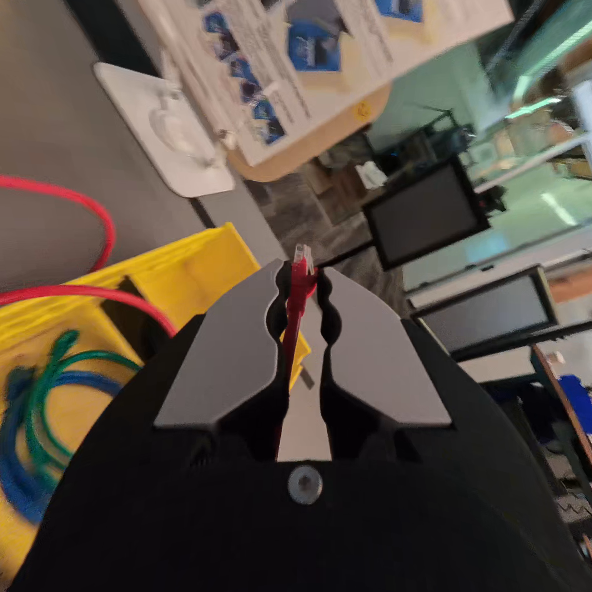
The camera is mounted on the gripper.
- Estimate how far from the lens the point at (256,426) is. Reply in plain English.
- It's about 7.2 cm away.
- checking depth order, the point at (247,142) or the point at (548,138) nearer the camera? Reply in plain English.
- It looks like the point at (247,142) is nearer.
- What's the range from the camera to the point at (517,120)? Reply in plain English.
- 393.4 cm or so.
